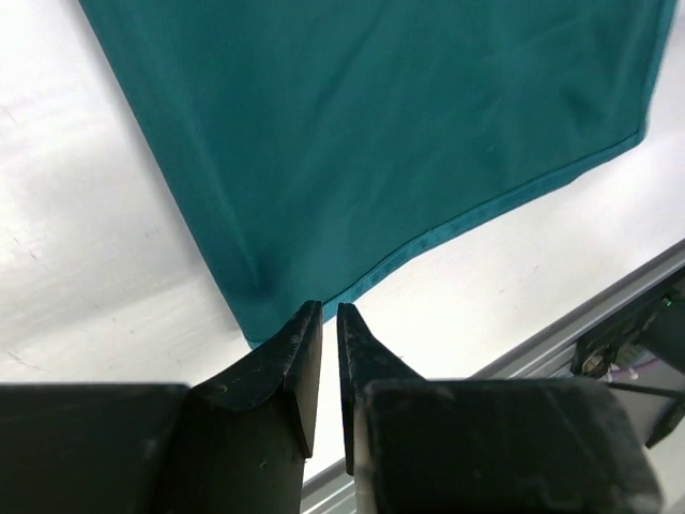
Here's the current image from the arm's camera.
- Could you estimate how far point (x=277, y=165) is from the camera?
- Around 0.145 m.
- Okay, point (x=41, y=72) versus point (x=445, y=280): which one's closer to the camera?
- Point (x=41, y=72) is nearer.
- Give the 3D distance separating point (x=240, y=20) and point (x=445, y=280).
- They're about 0.162 m apart.
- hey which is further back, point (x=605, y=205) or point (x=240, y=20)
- Point (x=605, y=205), it's more distant.
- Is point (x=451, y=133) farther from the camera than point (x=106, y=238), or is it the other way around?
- Point (x=451, y=133), it's more distant.
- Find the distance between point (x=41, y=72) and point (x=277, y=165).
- It's about 0.068 m.
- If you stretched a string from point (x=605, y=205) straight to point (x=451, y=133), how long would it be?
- Just about 0.156 m.
